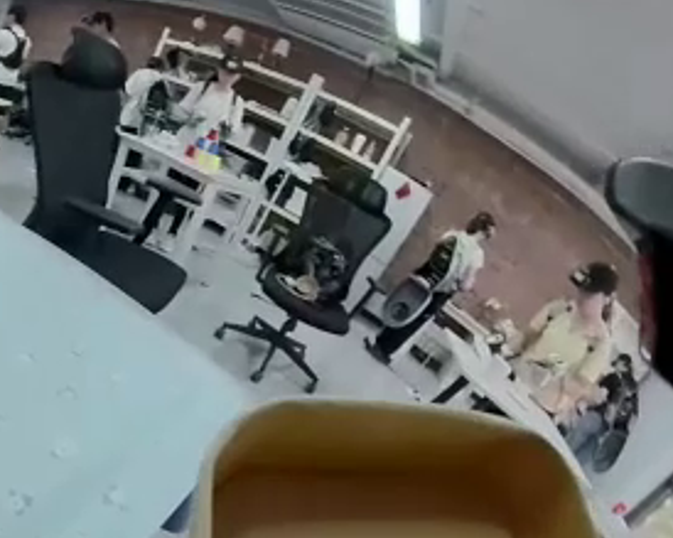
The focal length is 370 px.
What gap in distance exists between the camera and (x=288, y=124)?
416.7 centimetres

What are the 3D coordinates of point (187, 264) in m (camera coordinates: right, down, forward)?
(-1.153, -0.083, 2.879)

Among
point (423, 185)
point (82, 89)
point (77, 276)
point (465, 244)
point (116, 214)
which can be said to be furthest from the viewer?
point (423, 185)

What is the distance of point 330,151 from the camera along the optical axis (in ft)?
13.832

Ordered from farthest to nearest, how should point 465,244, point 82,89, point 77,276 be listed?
point 465,244 > point 82,89 > point 77,276

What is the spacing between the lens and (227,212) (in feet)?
8.241

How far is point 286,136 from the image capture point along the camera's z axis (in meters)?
4.148

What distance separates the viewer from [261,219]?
420.7cm

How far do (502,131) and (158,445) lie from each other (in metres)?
4.563

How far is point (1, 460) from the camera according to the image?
21.6 centimetres

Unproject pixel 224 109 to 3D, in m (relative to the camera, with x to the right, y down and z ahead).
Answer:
(-0.738, -1.206, 2.748)

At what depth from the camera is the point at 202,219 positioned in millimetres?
2171

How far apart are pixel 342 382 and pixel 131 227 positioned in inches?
79.20

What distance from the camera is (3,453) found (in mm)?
224

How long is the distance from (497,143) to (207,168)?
3301mm

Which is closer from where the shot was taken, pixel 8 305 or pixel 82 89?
pixel 8 305

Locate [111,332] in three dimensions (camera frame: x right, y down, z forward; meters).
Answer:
(-0.330, 0.080, 0.487)

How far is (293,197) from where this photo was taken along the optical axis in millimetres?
4178

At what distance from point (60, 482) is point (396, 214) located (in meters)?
3.988

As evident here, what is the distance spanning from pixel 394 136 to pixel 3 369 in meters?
4.158

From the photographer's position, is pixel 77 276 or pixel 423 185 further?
pixel 423 185

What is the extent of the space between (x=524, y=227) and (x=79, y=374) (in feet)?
15.523

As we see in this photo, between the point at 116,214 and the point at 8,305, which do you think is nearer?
the point at 8,305
